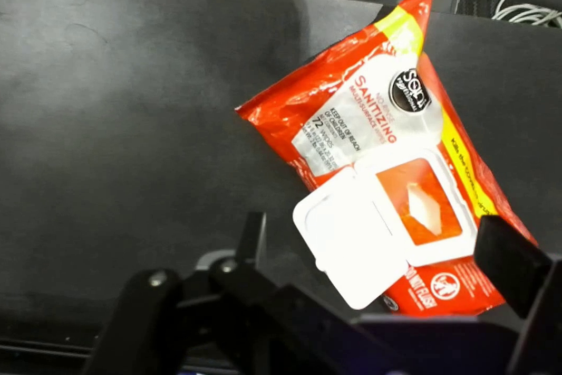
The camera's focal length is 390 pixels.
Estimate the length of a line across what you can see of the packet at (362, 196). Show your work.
True size ≈ 15.7 cm
Endpoints: (299, 230), (470, 141)
Size in pixels = √((470 - 299)² + (230 - 141)²) = 193 px
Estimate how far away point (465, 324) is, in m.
0.094
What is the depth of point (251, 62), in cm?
31.2
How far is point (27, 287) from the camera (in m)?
0.350
